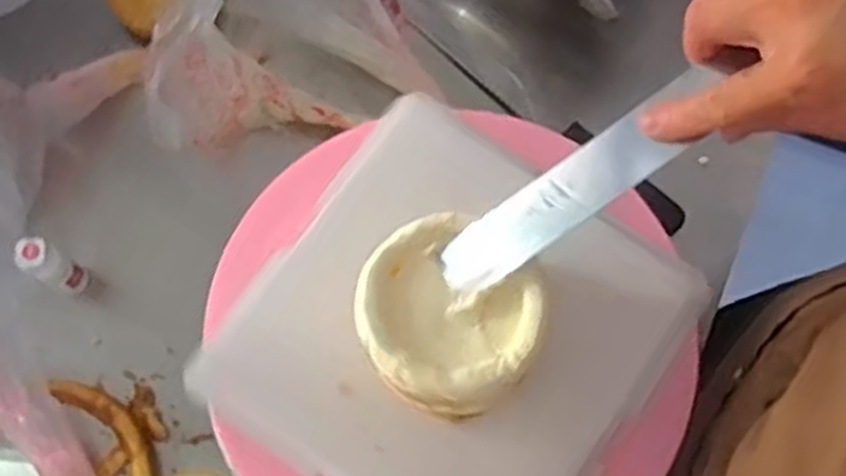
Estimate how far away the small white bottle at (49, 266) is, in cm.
61.8
